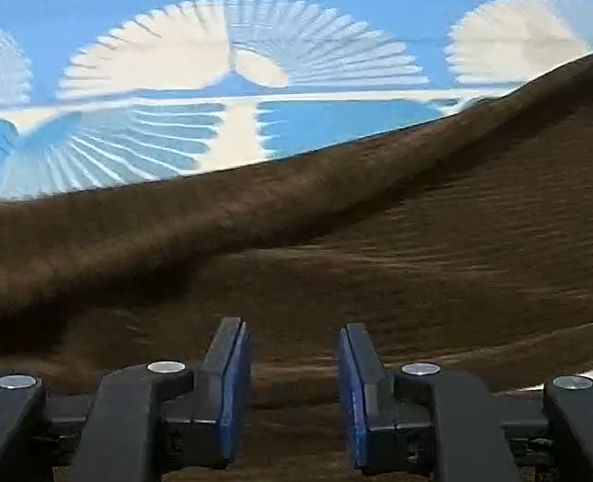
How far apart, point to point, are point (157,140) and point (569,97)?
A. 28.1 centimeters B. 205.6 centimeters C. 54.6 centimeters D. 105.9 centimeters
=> A
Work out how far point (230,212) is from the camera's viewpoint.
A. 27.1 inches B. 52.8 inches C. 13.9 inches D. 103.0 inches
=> C
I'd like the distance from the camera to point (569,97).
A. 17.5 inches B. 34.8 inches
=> A
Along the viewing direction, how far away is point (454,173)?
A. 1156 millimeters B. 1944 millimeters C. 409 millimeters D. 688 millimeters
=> C
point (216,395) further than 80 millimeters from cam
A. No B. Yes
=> B
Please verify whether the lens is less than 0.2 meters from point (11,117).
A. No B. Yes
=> A
